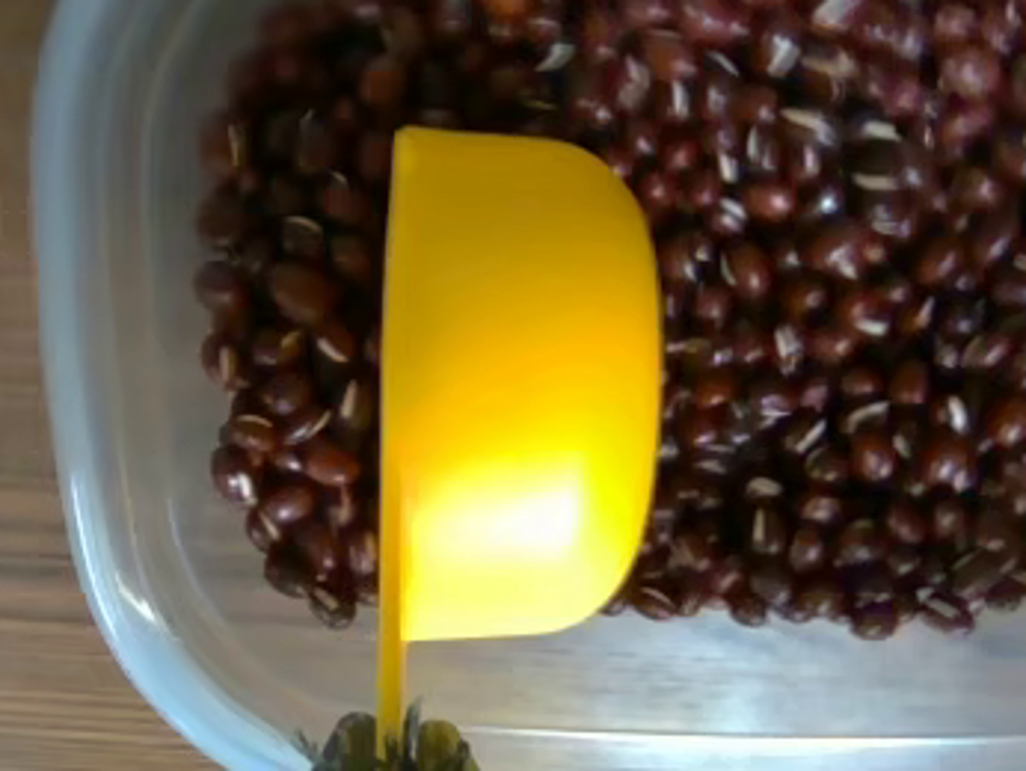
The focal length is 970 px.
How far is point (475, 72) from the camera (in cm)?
12.2
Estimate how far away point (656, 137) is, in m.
0.122
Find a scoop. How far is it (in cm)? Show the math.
Location: (520, 357)
Edges: (383, 432), (656, 435)
Size in the image = √((656 − 383)² + (435 − 432)²) = 273 px
True size ≈ 3.2 cm
Distance = focal length × true size / size in the image = 970 × 3.2 / 273 = 11.4 cm
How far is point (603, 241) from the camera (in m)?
0.113
